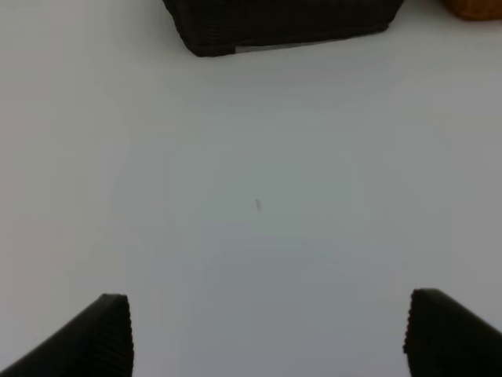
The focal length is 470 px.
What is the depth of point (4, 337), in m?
0.36
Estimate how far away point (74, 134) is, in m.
0.47
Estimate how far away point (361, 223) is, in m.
0.42
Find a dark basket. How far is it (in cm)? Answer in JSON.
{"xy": [274, 27], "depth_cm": 50.7}
